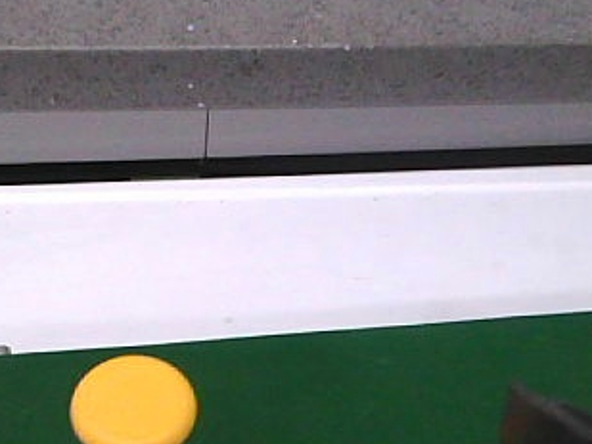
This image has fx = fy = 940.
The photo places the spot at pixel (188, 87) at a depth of 526 millimeters.
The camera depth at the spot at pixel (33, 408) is 359 millimeters.
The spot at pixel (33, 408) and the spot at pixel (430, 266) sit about 259 millimeters from each other.
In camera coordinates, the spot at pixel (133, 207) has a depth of 550 millimeters.
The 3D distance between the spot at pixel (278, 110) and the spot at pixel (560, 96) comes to 167 millimeters.
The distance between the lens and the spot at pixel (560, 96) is 576 millimeters.
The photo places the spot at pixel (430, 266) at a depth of 540 millimeters.
